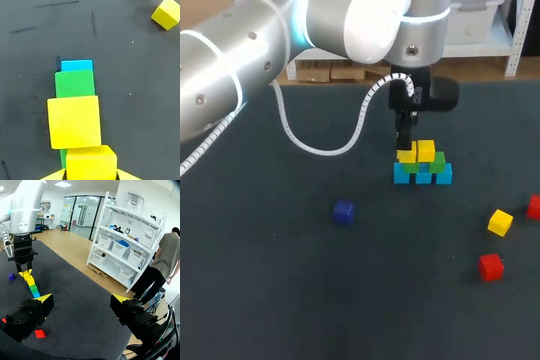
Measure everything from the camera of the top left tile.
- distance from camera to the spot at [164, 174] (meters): 0.18
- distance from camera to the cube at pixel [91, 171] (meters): 0.09
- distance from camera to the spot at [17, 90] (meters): 0.18
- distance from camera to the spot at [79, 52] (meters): 0.19
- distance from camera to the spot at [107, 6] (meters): 0.20
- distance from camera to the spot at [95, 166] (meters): 0.09
